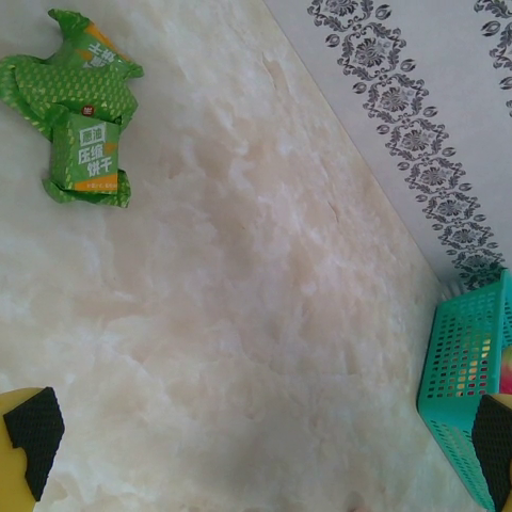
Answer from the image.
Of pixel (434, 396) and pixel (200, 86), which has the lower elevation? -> pixel (200, 86)
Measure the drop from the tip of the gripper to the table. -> about 17.0 centimetres
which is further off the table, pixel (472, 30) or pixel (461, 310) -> pixel (472, 30)
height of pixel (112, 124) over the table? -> about 2.6 centimetres
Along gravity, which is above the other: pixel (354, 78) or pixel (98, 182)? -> pixel (354, 78)
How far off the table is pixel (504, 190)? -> about 13.6 centimetres
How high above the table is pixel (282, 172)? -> about 0.0 centimetres
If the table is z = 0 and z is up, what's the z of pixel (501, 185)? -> about 13.5 centimetres
